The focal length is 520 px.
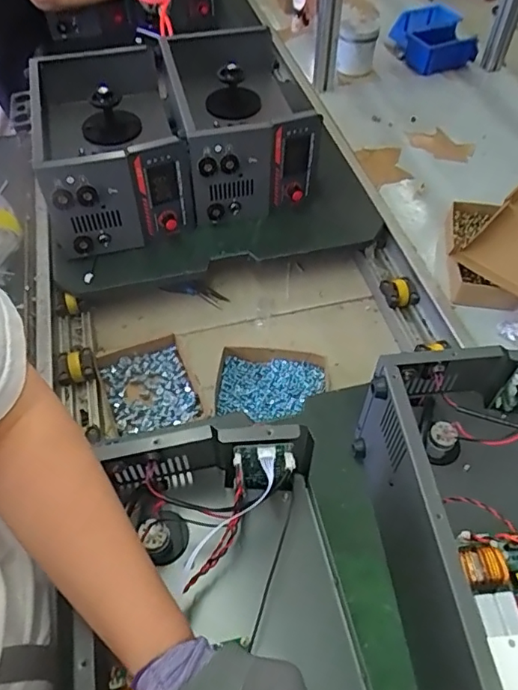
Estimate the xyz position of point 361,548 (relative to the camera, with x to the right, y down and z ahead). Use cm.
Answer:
(12.1, 23.9, 61.6)

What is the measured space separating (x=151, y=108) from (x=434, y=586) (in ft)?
2.96

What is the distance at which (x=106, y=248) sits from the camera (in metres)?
0.88

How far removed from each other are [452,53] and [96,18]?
85.5 cm

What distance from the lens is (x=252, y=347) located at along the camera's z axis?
0.86 meters

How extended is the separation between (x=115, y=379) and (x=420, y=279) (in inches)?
20.92

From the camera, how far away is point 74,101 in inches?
36.38

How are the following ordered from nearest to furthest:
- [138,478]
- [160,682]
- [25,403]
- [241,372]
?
1. [160,682]
2. [25,403]
3. [138,478]
4. [241,372]

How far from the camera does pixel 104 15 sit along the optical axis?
125.9cm

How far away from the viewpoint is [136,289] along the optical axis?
3.171 ft

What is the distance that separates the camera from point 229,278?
0.95 meters

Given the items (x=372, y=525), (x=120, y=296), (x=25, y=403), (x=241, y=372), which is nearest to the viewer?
(x=25, y=403)

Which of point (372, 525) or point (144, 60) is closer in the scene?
point (372, 525)

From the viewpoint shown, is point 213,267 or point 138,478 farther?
point 213,267

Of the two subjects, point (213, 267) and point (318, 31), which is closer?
point (213, 267)

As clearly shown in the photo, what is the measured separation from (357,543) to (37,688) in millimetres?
364

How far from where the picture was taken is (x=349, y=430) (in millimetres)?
702

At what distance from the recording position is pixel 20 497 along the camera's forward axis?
36.4cm

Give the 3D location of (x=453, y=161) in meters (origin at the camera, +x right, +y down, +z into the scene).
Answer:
(0.404, -0.382, 1.090)

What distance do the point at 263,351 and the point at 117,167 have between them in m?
0.36

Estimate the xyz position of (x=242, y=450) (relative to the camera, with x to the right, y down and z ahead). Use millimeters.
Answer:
(-17, 106, 523)

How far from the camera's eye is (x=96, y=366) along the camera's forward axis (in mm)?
837

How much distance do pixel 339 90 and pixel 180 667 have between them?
1181mm
